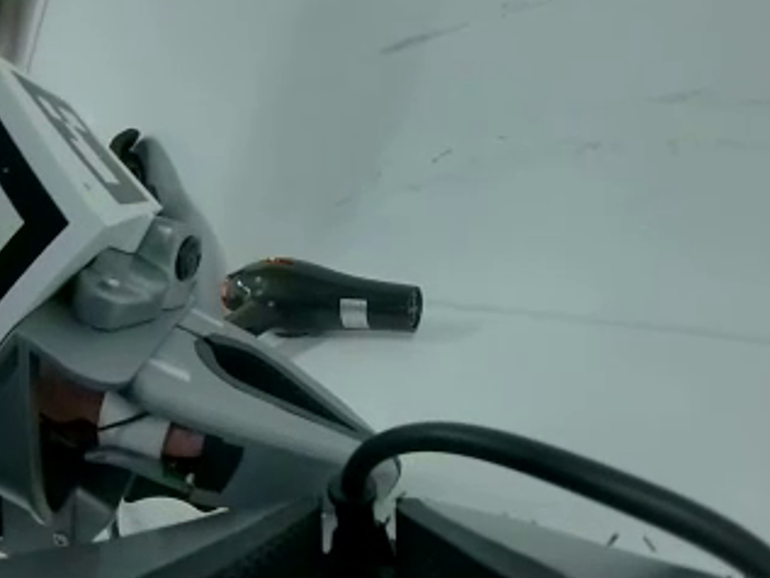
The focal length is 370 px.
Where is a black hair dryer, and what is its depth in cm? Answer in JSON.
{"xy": [324, 299], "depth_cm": 36.5}
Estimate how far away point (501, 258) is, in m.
0.374
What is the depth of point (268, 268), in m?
0.397
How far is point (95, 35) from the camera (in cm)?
78.2
